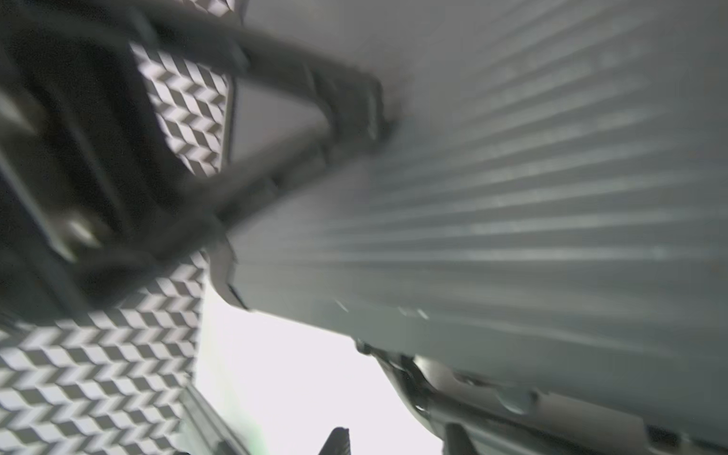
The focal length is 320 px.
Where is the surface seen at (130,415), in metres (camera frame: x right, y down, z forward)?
(-0.352, 0.264, 0.457)

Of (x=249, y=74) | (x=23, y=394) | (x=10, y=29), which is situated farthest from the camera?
(x=23, y=394)

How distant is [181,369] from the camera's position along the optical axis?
1.611 feet

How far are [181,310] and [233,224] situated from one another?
49.6 cm

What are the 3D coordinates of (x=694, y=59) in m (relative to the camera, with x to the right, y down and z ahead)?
(0.052, -0.025, 0.053)

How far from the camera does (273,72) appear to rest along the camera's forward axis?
0.073 meters

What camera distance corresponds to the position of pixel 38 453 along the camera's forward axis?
399mm

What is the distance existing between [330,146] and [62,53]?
0.163 ft

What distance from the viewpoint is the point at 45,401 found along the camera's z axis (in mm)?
403

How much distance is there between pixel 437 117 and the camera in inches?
3.09

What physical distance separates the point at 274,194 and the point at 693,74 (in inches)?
3.24

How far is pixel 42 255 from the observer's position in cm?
6.1

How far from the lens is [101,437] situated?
1.435 feet

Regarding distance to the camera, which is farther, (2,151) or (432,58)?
(432,58)

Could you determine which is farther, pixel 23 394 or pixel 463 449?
pixel 23 394

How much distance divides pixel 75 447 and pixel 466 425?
22.50 inches

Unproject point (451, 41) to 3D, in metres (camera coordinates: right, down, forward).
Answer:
(0.020, -0.039, 0.077)

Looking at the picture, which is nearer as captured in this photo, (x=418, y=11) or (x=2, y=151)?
(x=2, y=151)

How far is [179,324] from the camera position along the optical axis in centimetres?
48.9

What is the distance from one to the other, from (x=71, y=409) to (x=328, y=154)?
0.579 m

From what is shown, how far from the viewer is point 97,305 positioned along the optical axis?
6.7 cm

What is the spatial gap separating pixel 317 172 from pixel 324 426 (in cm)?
21.6

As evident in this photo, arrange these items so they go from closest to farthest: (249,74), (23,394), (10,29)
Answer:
(10,29) → (249,74) → (23,394)
